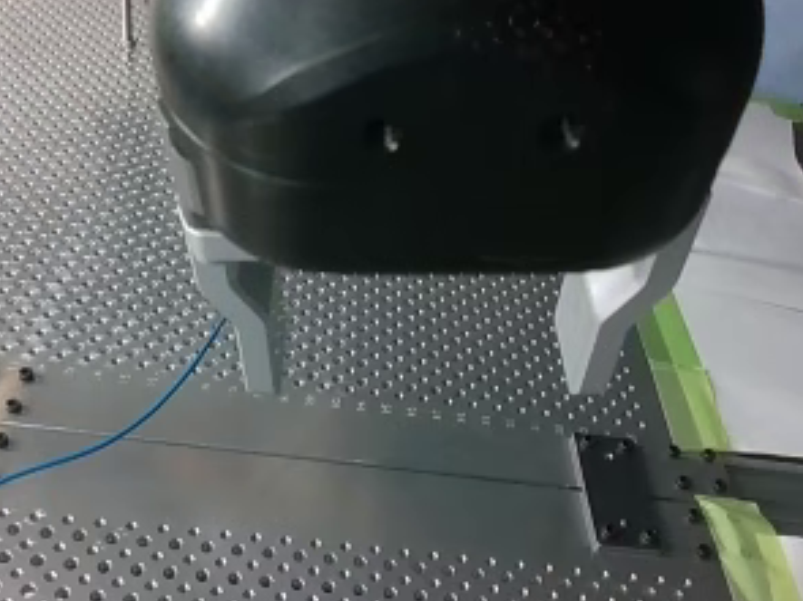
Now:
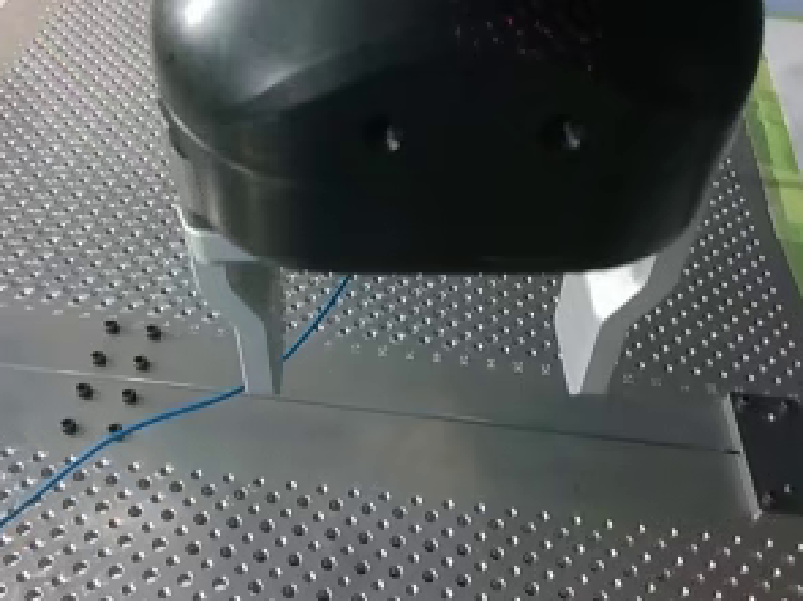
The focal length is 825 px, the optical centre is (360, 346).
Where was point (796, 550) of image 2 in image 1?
[629, 580]
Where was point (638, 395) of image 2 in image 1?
[494, 435]
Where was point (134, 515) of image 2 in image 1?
[3, 561]
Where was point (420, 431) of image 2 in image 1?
[291, 472]
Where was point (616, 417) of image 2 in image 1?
[474, 457]
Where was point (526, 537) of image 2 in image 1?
[388, 572]
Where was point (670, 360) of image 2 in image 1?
[524, 402]
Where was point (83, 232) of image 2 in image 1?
out of view
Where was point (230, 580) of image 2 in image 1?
out of view
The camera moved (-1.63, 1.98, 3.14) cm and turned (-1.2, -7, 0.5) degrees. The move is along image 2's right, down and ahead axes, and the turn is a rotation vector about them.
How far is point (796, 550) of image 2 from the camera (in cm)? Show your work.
In image 1: (629, 580)
Lens distortion: small
Without the rotation = (629, 580) rotated by (1.2, 7, -0.5) degrees = (746, 570)
Parallax in x = 746 - 796 = -50 px
Pixels from centre = 746 - 360 = 386 px
Depth = (focal length * move right - pixels from centre * move ahead) / parallax = (825 * (-1.63) - 386 * 3.14) / (-50) = (-1344.75 - 1212.04) / (-50) = -2556.79 / (-50) = 51.1 cm
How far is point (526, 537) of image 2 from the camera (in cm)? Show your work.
In image 1: (388, 572)
Lens distortion: small
Without the rotation = (388, 572) rotated by (1.2, 7, -0.5) degrees = (491, 555)
Parallax in x = 491 - 526 = -35 px
Pixels from centre = 491 - 360 = 131 px
Depth = (focal length * move right - pixels from centre * move ahead) / parallax = (825 * (-1.63) - 131 * 3.14) / (-35) = (-1344.75 - 411.34) / (-35) = -1756.09 / (-35) = 50.2 cm
